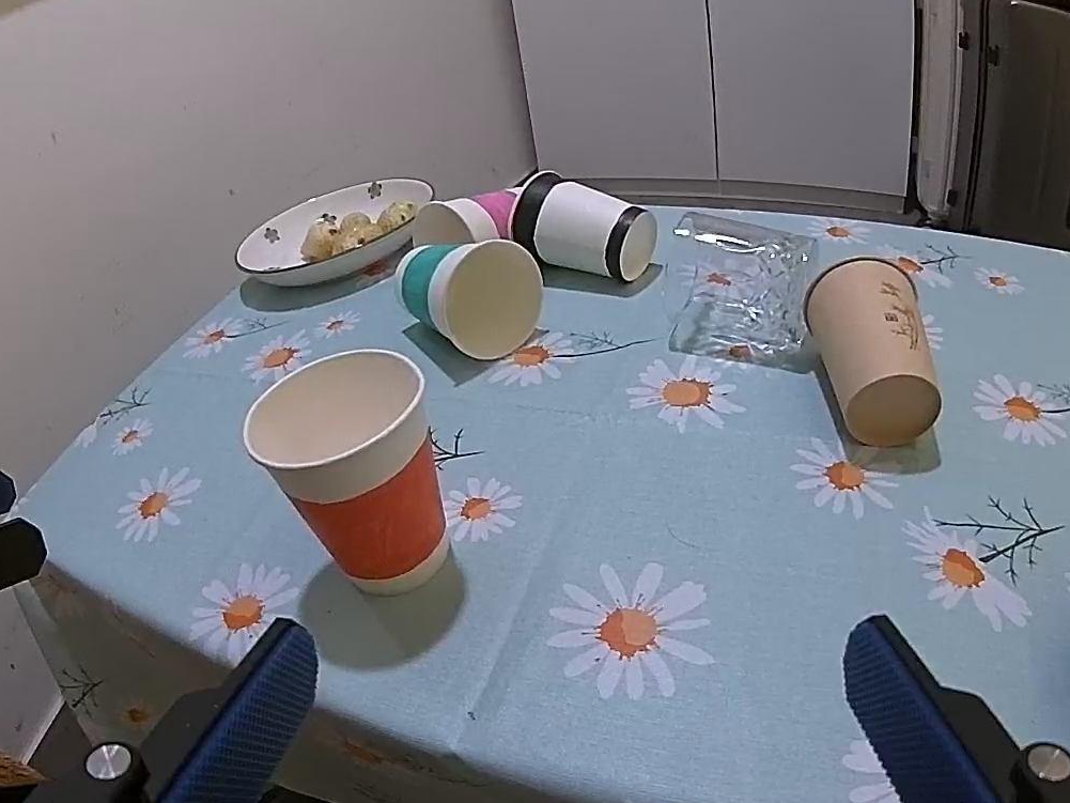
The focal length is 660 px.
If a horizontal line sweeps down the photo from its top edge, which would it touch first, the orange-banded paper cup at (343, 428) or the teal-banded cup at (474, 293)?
the teal-banded cup
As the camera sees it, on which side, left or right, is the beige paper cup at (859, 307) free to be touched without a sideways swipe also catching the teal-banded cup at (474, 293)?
right
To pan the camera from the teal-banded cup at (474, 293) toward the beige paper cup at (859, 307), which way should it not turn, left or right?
left
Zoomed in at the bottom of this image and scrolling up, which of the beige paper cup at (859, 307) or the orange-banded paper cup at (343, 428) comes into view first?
the orange-banded paper cup
